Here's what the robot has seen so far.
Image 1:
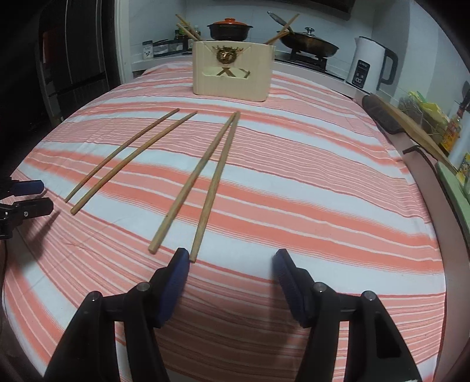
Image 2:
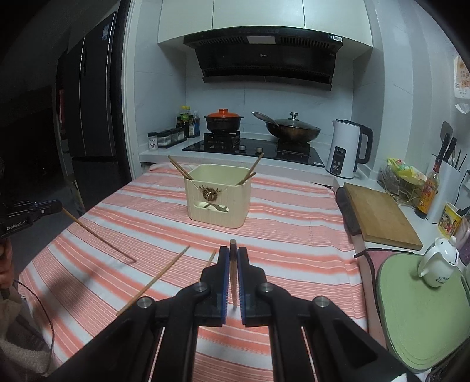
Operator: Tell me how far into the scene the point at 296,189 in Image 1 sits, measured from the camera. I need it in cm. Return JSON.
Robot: {"result_cm": 17.0}
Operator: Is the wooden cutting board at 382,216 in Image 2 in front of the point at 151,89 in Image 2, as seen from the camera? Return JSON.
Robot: {"result": true}
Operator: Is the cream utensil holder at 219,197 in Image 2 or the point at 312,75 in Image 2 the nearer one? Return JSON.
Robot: {"result": "cream utensil holder at 219,197 in Image 2"}
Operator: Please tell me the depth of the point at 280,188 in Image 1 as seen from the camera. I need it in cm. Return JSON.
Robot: {"result_cm": 16.9}
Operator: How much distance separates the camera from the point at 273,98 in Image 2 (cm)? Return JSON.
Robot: {"result_cm": 108.2}
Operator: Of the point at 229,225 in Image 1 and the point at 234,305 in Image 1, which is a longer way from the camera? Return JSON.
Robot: {"result": "point at 229,225 in Image 1"}
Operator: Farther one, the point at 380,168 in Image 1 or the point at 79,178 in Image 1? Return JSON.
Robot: {"result": "point at 380,168 in Image 1"}
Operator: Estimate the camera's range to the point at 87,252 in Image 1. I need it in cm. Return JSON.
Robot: {"result_cm": 11.2}
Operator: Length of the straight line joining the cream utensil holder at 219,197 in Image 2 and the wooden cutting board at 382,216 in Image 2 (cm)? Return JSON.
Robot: {"result_cm": 46.2}
